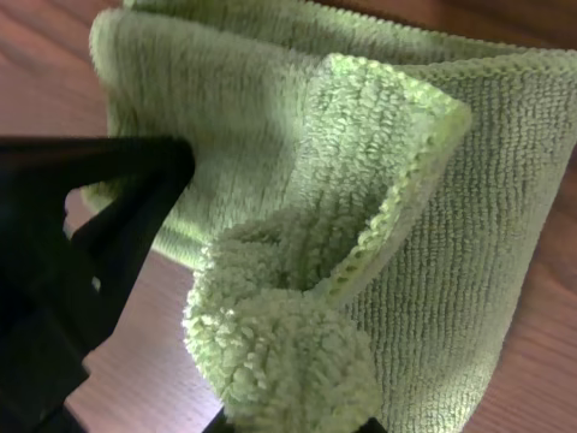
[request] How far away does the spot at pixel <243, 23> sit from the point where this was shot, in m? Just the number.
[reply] 0.142
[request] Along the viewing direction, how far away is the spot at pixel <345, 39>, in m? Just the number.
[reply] 0.132
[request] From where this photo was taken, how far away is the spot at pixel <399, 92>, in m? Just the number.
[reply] 0.101
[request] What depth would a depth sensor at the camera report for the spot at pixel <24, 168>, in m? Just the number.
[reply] 0.101
